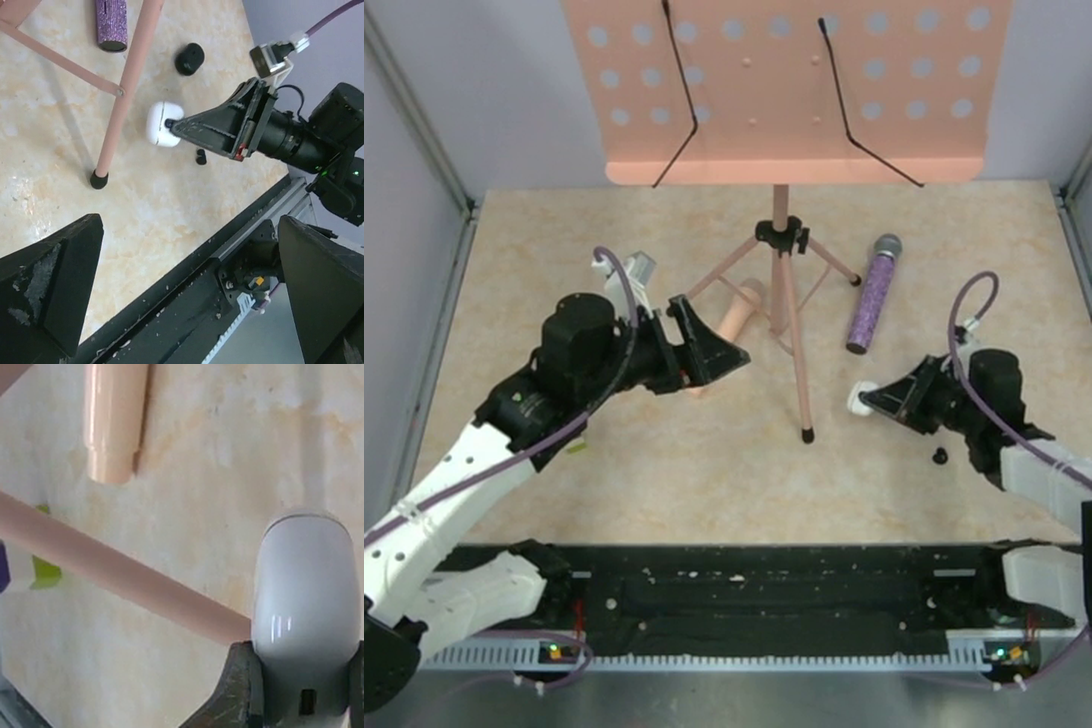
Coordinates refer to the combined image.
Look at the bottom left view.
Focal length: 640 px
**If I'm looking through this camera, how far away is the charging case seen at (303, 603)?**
The camera is 12.5 centimeters from the charging case seen at (303, 603).

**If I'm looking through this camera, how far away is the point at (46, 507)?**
The camera is 58.5 centimeters from the point at (46, 507).

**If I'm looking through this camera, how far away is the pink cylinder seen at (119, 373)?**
The camera is 36.1 centimeters from the pink cylinder seen at (119, 373).

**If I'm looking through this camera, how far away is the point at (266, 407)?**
The camera is 27.4 centimeters from the point at (266, 407).

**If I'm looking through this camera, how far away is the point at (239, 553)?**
The camera is 30.2 centimeters from the point at (239, 553).

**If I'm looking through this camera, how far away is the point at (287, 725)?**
The camera is 9.4 centimeters from the point at (287, 725).

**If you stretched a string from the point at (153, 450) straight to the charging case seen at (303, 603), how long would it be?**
Looks like 26.4 centimeters.

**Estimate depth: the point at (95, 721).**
Around 52.0 centimeters.

